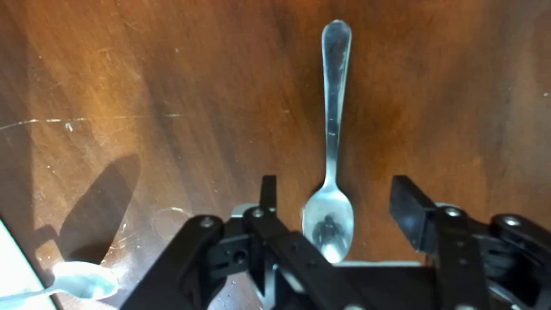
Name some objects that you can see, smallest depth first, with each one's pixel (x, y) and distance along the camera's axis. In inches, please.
1. silver metal spoon: [328, 222]; 7.1 in
2. silver metal spoon: [80, 280]; 8.5 in

